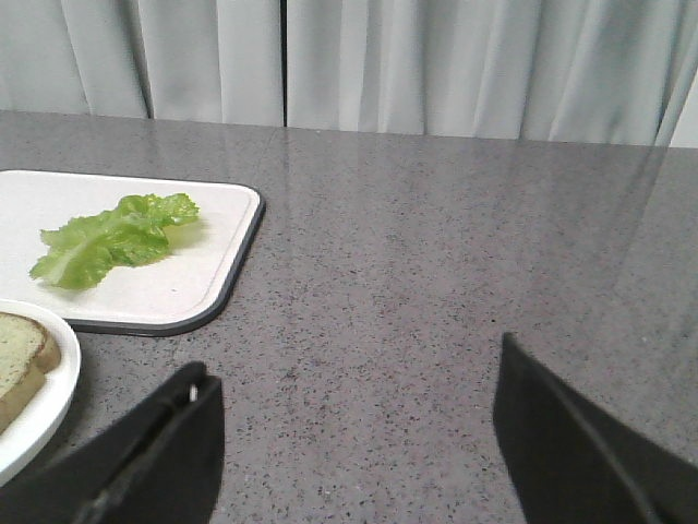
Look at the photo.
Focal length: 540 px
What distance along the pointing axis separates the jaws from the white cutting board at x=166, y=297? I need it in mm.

around 286 mm

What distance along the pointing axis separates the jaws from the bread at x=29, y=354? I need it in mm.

around 200 mm

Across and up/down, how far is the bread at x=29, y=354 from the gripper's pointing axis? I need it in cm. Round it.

left by 21 cm, down by 11 cm

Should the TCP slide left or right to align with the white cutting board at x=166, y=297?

left

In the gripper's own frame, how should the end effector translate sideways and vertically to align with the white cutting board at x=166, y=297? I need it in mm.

left by 147 mm, down by 114 mm

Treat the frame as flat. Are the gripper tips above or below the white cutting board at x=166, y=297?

below

